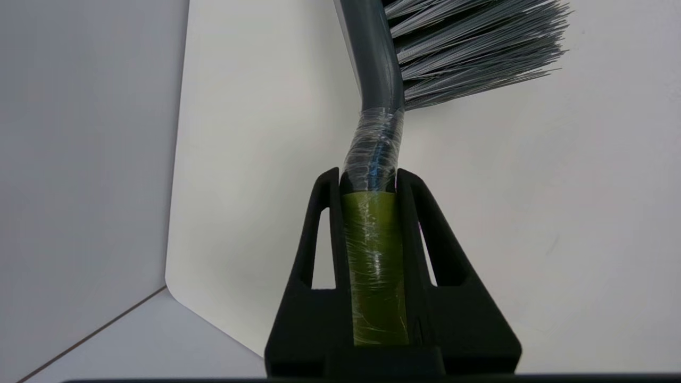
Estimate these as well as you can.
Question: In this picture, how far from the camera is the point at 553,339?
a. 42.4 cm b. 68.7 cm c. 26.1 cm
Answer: c. 26.1 cm

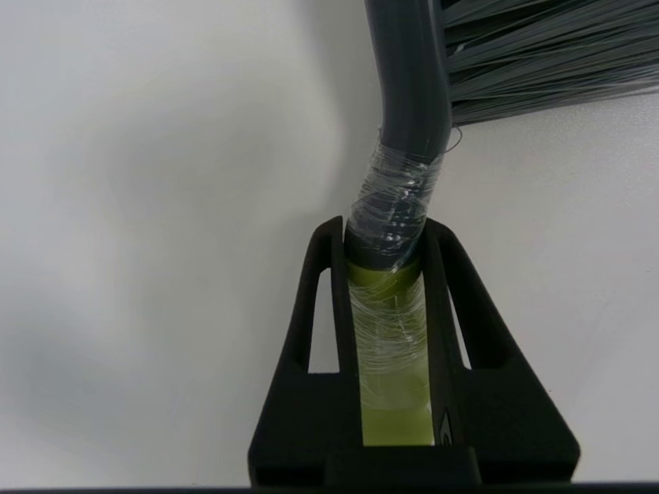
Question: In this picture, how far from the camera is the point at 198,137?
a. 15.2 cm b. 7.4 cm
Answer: a. 15.2 cm

